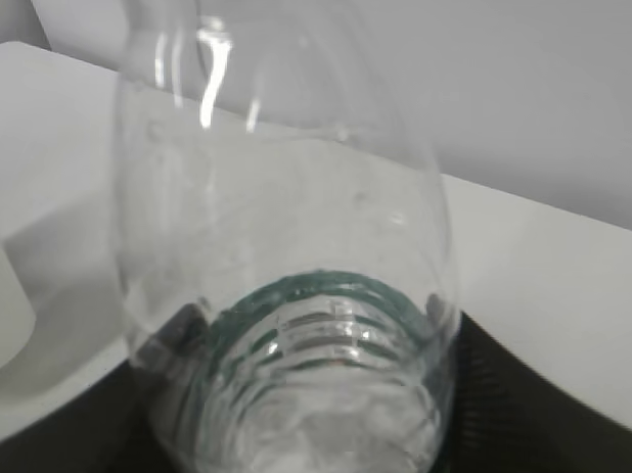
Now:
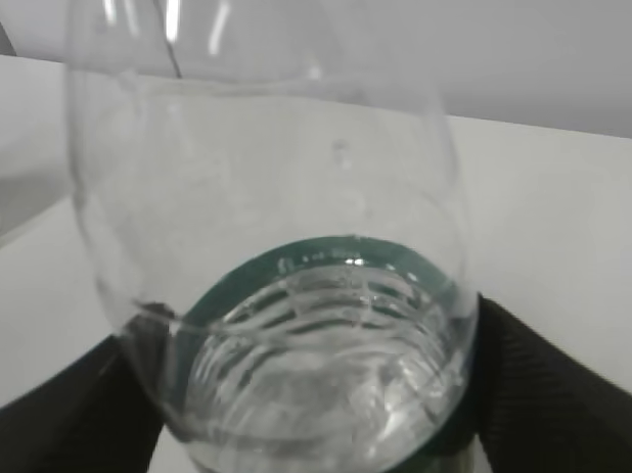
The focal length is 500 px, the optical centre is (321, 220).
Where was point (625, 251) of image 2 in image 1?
[614, 358]
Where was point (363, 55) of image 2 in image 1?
[390, 112]
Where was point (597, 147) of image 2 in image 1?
[602, 238]
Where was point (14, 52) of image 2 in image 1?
[49, 45]
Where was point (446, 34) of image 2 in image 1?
[471, 108]
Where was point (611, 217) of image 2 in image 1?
[606, 318]
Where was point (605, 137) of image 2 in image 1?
[611, 228]
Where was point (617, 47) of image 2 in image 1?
[630, 148]
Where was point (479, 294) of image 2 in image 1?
hidden
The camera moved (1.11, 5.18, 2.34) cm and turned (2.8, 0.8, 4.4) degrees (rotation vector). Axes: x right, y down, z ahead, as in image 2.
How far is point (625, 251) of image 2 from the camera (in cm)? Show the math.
In image 1: (614, 358)
Lens distortion: small
Corrected for the turn = (614, 358) rotated by (-2.8, -0.8, -4.4) degrees = (619, 360)
Disparity in y = 360 - 251 = 109 px
Pixels from centre = 360 - 220 = 140 px
Depth = (focal length · move down - pixels from centre · move ahead) / disparity = (500 · 5.18 - 140 · 2.34) / 109 = (2590 - 327.6) / 109 = 2262.4 / 109 = 20.8 cm
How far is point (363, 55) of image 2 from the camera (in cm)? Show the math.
In image 1: (390, 112)
Lens distortion: small
Corrected for the turn = (390, 112) rotated by (-2.8, -0.8, -4.4) degrees = (375, 133)
Disparity in y = 133 - 55 = 78 px
Pixels from centre = 133 - 220 = -87 px
Depth = (focal length · move down - pixels from centre · move ahead) / disparity = (500 · 5.18 - (-87) · 2.34) / 78 = (2590 - (-203.58)) / 78 = 2793.58 / 78 = 35.8 cm
